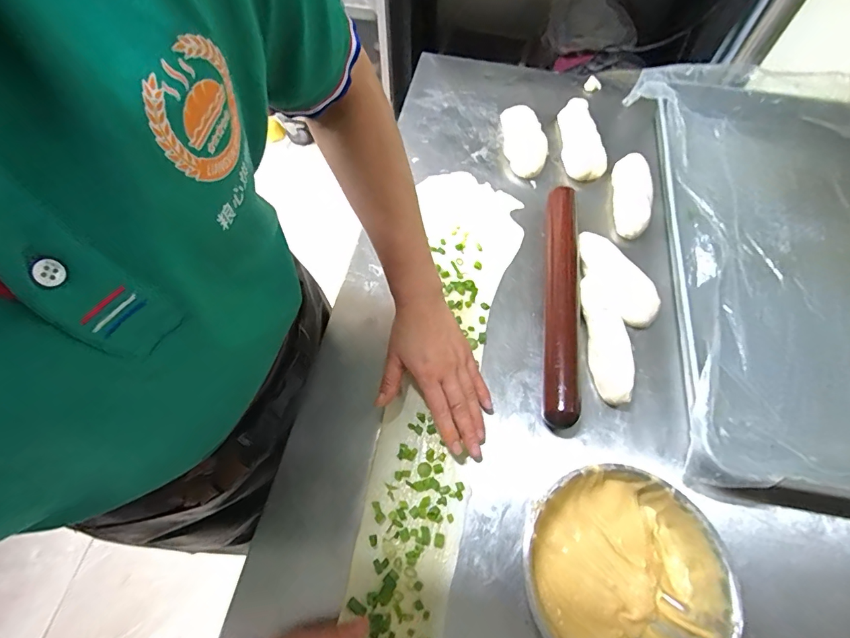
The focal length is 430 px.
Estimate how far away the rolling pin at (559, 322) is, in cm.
51.9
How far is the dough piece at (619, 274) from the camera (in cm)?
54.8
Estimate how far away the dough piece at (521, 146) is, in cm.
64.9
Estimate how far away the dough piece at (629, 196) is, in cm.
59.9
